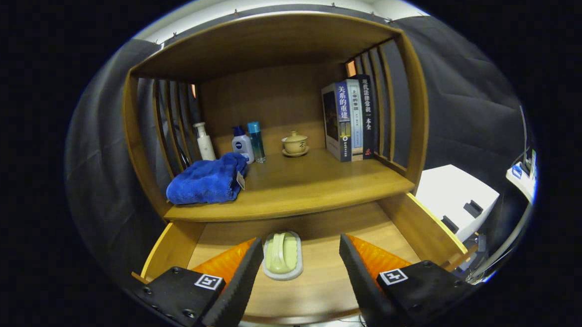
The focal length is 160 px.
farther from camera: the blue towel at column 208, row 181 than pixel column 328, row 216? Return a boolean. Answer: False
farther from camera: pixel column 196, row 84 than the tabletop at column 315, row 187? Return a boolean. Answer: True
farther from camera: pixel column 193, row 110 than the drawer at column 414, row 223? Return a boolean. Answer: True
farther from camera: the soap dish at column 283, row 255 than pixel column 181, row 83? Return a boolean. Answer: False
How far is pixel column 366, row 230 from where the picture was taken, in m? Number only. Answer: 0.310
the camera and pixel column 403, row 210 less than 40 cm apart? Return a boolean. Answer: True
